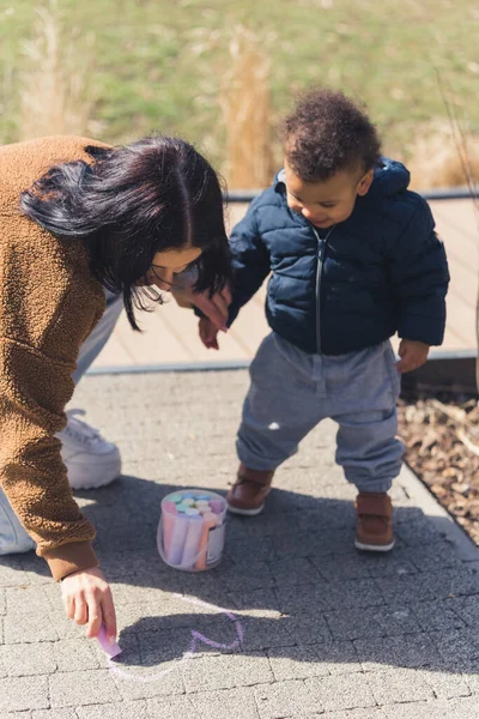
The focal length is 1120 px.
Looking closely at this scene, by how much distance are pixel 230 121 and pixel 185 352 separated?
7.64 ft

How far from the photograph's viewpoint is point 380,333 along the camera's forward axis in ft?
9.61

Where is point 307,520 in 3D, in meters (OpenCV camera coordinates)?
(0.19, 0.46, 3.21)

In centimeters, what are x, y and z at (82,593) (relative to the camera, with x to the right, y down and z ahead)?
(-34, 50, 241)

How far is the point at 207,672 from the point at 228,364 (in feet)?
5.38

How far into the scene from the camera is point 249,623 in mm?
2736

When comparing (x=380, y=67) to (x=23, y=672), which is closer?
(x=23, y=672)

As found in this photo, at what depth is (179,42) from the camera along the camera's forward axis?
8328 millimetres

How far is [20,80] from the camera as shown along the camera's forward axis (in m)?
7.38

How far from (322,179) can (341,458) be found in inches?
32.5

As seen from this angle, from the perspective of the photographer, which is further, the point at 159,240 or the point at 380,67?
the point at 380,67

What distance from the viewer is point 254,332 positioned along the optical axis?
4.33 m

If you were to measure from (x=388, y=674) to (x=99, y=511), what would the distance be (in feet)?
3.26

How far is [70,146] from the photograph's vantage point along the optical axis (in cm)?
266

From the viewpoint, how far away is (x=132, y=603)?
2785 millimetres

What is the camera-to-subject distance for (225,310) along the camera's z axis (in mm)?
3070

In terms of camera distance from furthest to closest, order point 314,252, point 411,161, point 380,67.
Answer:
point 380,67, point 411,161, point 314,252

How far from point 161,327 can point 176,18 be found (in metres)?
5.10

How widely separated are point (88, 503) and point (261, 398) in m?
0.59

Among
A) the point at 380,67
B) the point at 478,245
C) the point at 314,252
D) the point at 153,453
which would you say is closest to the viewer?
the point at 314,252

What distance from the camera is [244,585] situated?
114 inches

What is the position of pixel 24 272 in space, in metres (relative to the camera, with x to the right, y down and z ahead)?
(-0.47, -0.19, 2.43)

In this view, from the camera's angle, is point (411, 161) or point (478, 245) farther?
point (411, 161)
